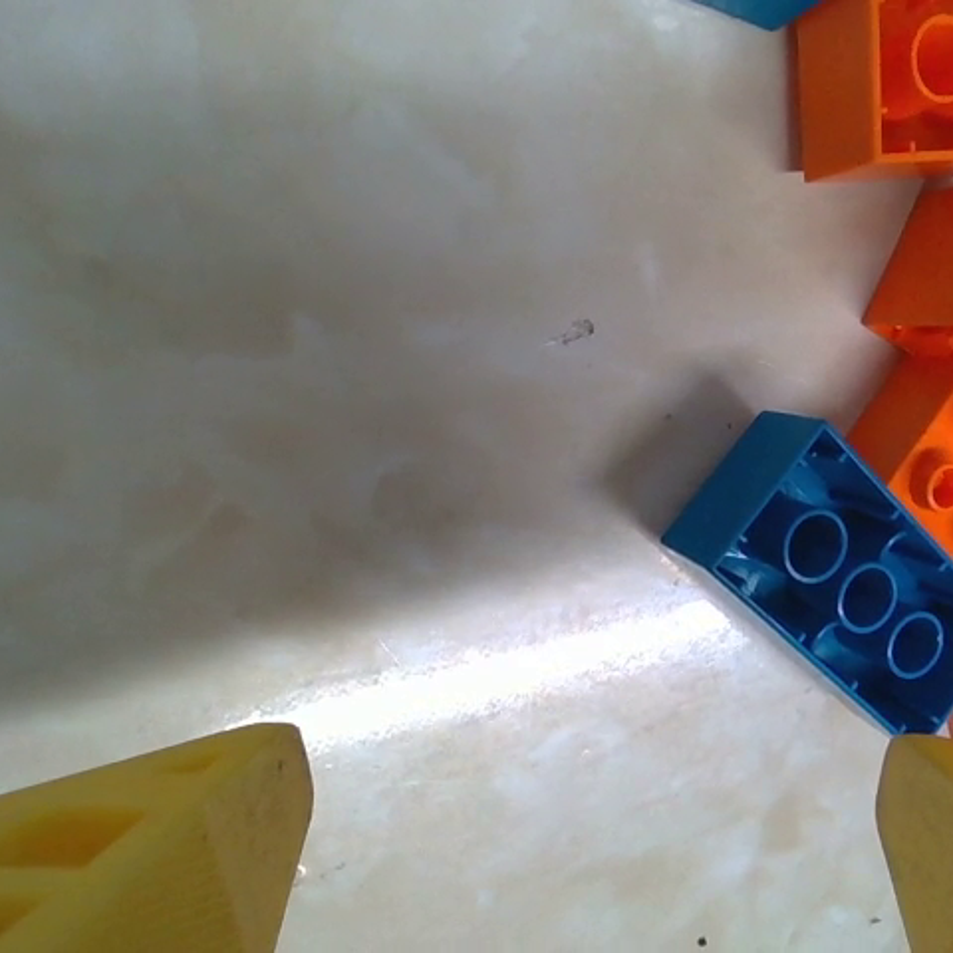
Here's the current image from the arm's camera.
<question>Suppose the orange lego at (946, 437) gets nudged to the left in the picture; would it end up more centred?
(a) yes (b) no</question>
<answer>a</answer>
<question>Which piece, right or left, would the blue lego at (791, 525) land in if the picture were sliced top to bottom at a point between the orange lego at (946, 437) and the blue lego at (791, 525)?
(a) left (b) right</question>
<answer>a</answer>
